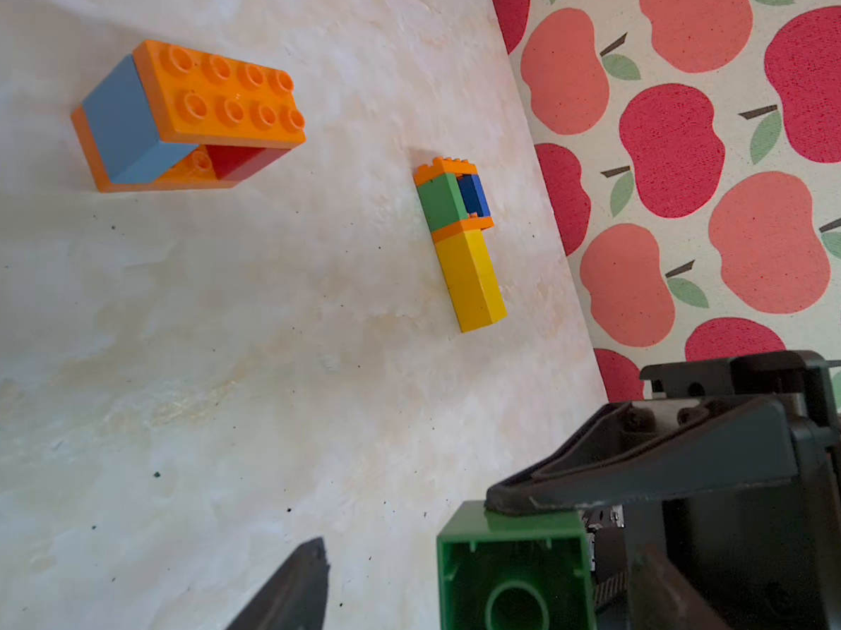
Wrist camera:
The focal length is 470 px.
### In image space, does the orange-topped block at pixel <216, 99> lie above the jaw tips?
Yes.

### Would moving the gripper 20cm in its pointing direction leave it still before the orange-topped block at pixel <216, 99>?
no

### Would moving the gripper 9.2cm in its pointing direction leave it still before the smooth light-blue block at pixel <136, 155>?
yes

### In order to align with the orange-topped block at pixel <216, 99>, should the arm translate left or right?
Left, as far as I can tell.

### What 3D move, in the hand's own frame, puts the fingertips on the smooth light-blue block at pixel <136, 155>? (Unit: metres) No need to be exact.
It's 0.13m left, 0.05m up and 0.12m forward in the gripper's frame.

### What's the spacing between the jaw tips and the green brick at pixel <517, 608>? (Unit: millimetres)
Around 15mm to the green brick at pixel <517, 608>.

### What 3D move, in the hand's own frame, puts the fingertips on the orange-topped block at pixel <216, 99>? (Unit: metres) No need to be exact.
The TCP reaches the orange-topped block at pixel <216, 99> after a tool-frame translation of 0.10m left, 0.07m up and 0.14m forward.

